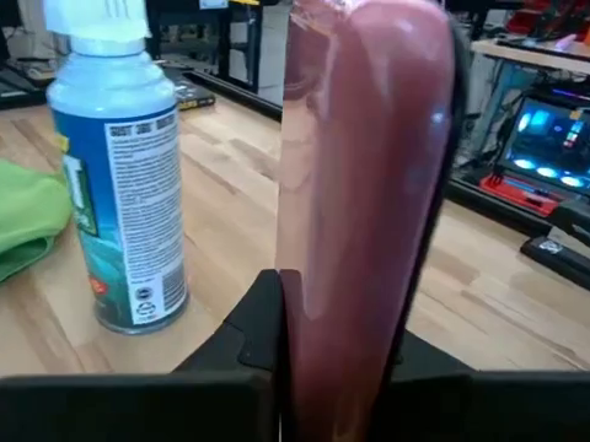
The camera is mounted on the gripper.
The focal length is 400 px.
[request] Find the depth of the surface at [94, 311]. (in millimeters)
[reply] 278
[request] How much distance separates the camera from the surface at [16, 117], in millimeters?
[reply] 560
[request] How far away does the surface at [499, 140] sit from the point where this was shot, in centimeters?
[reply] 258.6
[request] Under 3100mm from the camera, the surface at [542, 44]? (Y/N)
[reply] Y.
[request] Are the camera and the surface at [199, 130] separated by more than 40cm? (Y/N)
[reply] Y.
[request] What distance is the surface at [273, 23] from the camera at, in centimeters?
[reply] 395.7
